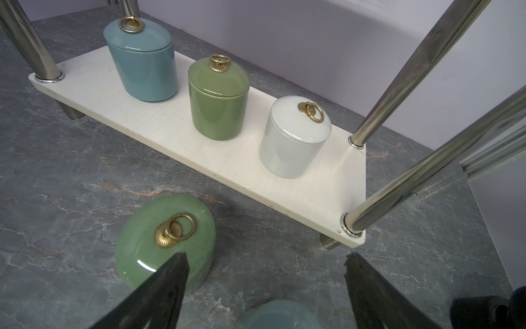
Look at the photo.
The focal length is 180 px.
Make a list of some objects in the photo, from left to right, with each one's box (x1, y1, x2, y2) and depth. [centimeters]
1. white metal shelf: [29, 47, 366, 247], 27.3 cm
2. blue ceramic jar: [103, 17, 178, 102], 22.3 cm
3. green ceramic jar: [115, 194, 216, 293], 15.8 cm
4. green ceramic jar: [188, 55, 250, 140], 21.2 cm
5. white ceramic jar: [259, 96, 332, 178], 20.0 cm

